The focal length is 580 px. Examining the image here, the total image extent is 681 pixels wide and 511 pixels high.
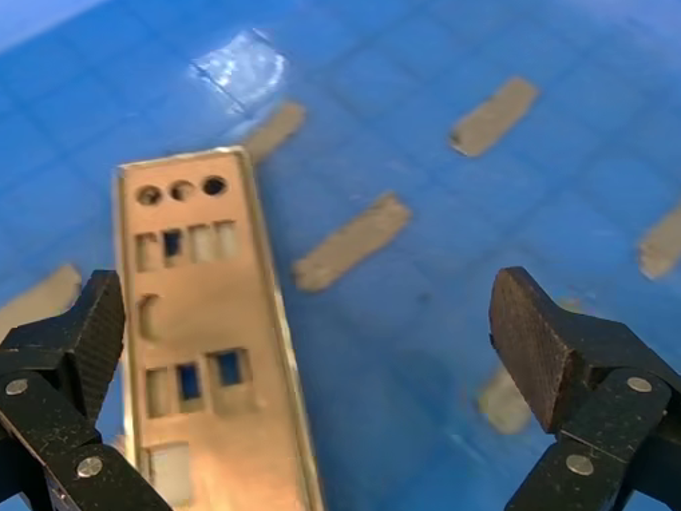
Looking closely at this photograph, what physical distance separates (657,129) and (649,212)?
0.04 metres

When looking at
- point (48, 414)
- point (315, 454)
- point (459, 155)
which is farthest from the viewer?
point (459, 155)

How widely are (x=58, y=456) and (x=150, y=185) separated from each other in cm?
13.4

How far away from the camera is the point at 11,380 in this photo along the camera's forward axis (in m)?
0.10

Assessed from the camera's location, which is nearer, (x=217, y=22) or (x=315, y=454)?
(x=315, y=454)

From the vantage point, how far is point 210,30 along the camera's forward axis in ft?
0.82

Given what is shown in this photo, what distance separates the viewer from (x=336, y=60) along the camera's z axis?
0.25 meters

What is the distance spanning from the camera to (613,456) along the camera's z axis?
0.09m

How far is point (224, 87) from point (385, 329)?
0.397 ft

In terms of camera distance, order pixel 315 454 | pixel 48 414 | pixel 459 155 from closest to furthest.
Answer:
pixel 48 414 < pixel 315 454 < pixel 459 155

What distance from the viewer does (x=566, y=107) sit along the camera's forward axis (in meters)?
0.25

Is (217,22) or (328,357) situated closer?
(328,357)

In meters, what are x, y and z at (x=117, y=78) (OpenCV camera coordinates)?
(-0.094, -0.075, 0.234)

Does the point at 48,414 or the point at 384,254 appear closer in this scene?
the point at 48,414

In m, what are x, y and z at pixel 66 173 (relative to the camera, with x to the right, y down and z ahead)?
(-0.104, -0.031, 0.210)

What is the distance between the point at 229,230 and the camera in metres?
0.20

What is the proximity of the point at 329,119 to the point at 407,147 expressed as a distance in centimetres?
3.3

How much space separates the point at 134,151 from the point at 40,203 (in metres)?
0.04

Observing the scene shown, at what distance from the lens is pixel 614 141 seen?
0.787ft

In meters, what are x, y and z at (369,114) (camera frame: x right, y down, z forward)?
(0.011, -0.057, 0.238)

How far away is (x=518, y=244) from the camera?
0.21 m

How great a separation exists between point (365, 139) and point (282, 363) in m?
0.10

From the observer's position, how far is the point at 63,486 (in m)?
0.08
